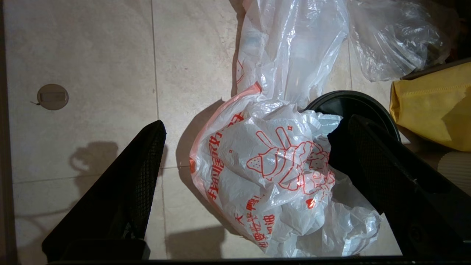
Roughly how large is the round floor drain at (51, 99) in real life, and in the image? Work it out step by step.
Real span ≈ 5.9 cm
Endpoints: (50, 110), (55, 83)
Apparent span = √((55 - 50)² + (110 - 83)²) = 27 px
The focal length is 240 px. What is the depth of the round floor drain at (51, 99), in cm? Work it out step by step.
Depth = focal length × real span / apparent span = 240 × 5.9 / 27 = 52.4 cm
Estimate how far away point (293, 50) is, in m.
0.617
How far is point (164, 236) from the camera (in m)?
0.591
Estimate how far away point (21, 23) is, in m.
0.515
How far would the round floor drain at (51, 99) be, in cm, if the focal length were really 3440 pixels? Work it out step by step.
Depth = focal length × real span / apparent span = 3440 × 5.9 / 27 = 751.7 cm
